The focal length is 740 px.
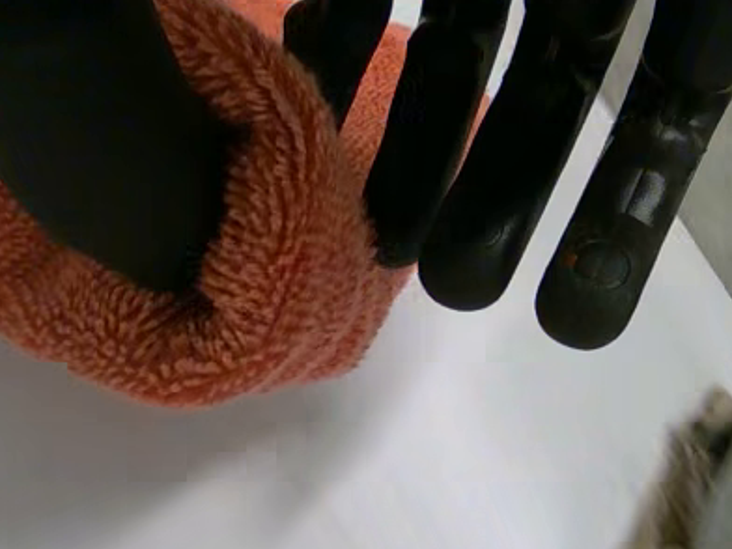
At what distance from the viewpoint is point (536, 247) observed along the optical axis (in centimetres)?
36.8

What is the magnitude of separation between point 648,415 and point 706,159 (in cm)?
34.0

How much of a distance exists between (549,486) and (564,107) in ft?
0.586

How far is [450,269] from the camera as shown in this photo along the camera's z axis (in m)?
0.125

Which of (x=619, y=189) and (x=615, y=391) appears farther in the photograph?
(x=615, y=391)

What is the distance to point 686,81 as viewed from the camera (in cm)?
11.5

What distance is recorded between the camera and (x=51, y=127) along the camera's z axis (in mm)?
72

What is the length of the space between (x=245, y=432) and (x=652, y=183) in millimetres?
112

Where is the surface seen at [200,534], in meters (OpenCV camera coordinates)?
(-0.036, 0.057, 0.157)

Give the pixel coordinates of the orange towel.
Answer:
[256, 279]

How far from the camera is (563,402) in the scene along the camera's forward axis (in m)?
0.308

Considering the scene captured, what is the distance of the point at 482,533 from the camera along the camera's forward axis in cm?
22.6

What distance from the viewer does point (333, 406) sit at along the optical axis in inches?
8.20

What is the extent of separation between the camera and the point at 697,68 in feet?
0.368

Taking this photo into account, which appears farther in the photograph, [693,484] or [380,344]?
[693,484]

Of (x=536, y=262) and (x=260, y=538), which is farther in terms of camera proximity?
(x=536, y=262)

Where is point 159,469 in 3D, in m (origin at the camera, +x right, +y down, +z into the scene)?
(-0.045, 0.043, 0.159)

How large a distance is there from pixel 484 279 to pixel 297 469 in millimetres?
88
